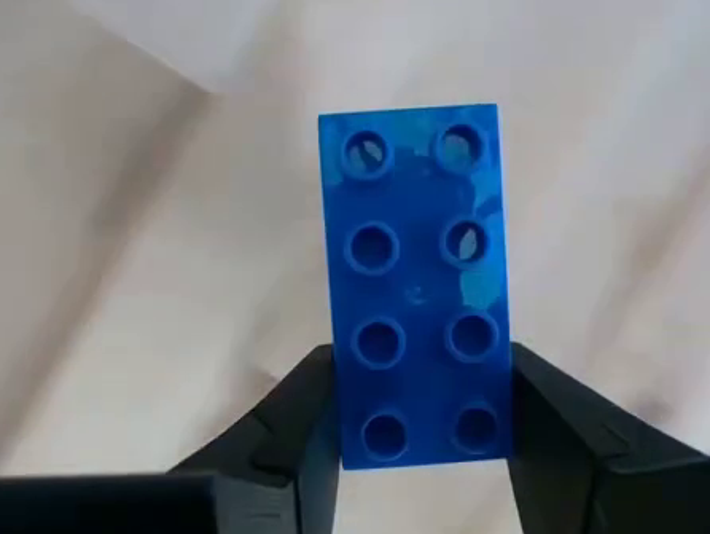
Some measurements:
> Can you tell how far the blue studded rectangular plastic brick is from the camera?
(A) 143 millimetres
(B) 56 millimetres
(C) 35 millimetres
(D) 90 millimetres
D
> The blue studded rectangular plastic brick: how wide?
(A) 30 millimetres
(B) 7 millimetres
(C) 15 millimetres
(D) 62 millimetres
A
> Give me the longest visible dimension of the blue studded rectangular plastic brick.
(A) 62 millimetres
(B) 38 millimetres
A
